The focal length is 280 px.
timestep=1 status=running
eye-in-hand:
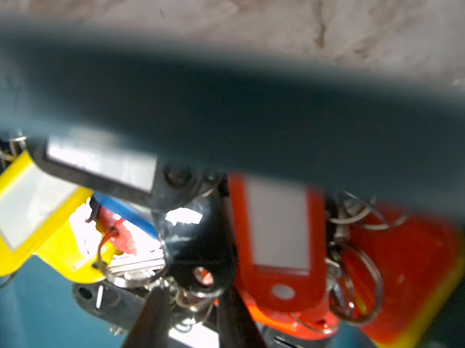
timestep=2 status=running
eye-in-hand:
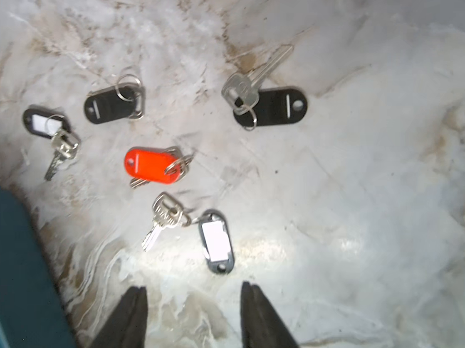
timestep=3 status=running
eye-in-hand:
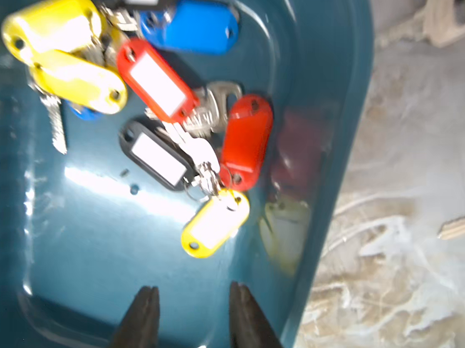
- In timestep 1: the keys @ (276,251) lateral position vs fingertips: 2.0 centimeters to the right
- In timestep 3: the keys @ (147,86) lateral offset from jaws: 2.5 centimeters to the left
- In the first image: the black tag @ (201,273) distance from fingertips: 2.2 centimeters
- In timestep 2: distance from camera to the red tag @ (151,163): 22.0 centimeters
